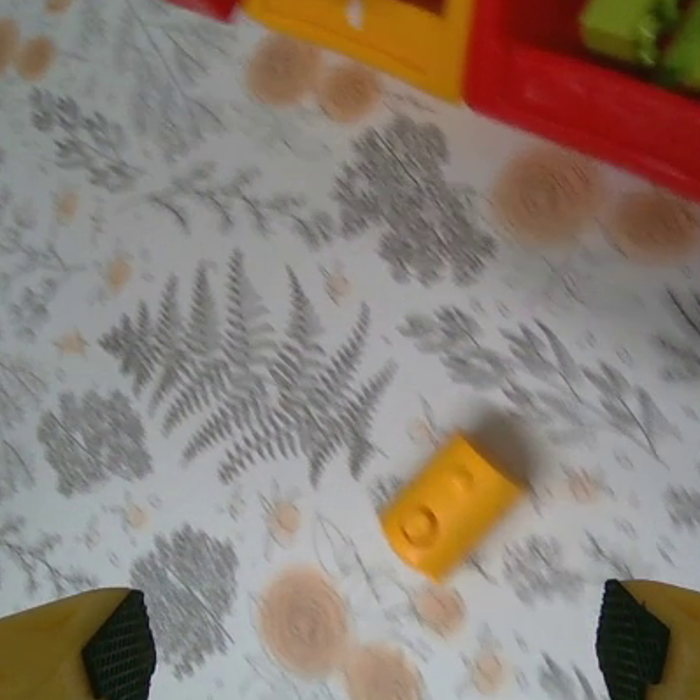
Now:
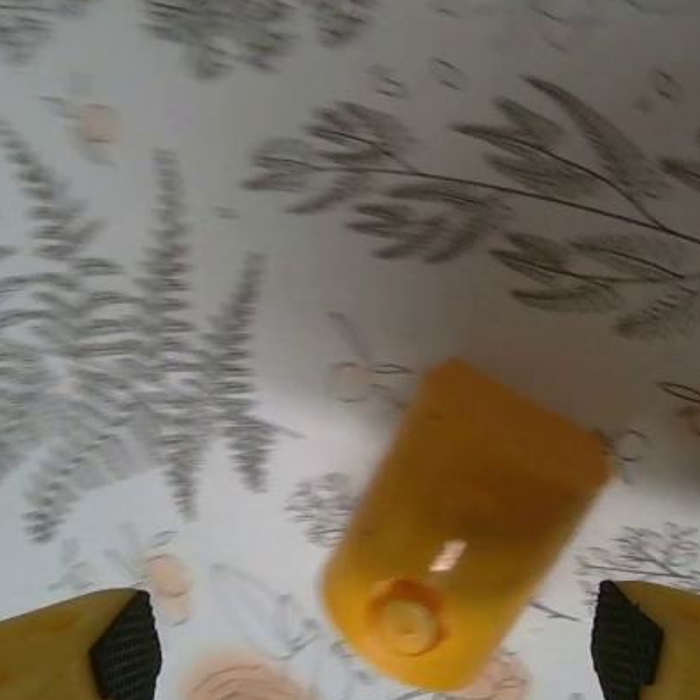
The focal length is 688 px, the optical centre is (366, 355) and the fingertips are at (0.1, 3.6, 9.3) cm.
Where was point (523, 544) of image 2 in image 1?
[478, 520]
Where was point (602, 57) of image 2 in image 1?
[568, 321]
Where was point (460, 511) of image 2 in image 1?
[456, 493]
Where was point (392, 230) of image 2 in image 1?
[461, 369]
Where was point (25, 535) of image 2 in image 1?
[216, 477]
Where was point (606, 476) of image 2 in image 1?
[526, 499]
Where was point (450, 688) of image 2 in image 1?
[430, 576]
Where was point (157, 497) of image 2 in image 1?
[300, 471]
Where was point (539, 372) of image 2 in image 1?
[509, 449]
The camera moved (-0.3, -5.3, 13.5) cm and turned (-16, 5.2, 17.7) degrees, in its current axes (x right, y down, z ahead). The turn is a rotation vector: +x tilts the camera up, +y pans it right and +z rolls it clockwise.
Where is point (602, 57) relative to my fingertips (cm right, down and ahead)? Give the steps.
Match in image 1: (568, 321)
Lens distortion: small
Without the rotation = (568, 321) rotated by (16, -5.2, -17.7) degrees = (462, 72)
Parallax in x = 462 - 602 = -140 px
Pixels from centre = 462 - 366 = 96 px
Depth = (focal length × move right - pixels from centre × move ahead) / parallax = (688 × (-0.3) - 96 × 13.5) / (-140) = (-206.4 - 1296) / (-140) = -1502.4 / (-140) = 10.7 cm
Right of the camera = (x - centre x) × depth / focal length = (602 - 366) × 10.7 / 688 = 3.7 cm
Down from the camera = (y - centre y) × depth / focal length = (57 - 355) × 10.7 / 688 = -4.6 cm
Offset = (right, down, depth) - fingertips = (3.7, -4.6, 10.7) - (0.1, 3.6, 9.3) = (3.6, -8.2, 1.4) cm
Would the fingertips close on that exact spot? no
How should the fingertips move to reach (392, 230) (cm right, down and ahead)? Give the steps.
Match in image 1: (461, 369)
Lens distortion: small
Without the rotation = (461, 369) rotated by (16, -5.2, -17.7) degrees = (371, 155)
Parallax in y = 155 - 230 = -75 px
Pixels from centre = 155 - 355 = -200 px
Depth = (focal length × move down - pixels from centre × move ahead) / parallax = (688 × (-5.3) - (-200) × 13.5) / (-75) = (-3646.4 - (-2700)) / (-75) = -946.4 / (-75) = 12.6 cm
Right of the camera = (x - centre x) × depth / focal length = (392 - 366) × 12.6 / 688 = 0.5 cm
Down from the camera = (y - centre y) × depth / focal length = (230 - 355) × 12.6 / 688 = -2.3 cm
Offset = (right, down, depth) - fingertips = (0.5, -2.3, 12.6) - (0.1, 3.6, 9.3) = (0.4, -5.9, 3.3) cm
Would the fingertips close on that exact spot? no
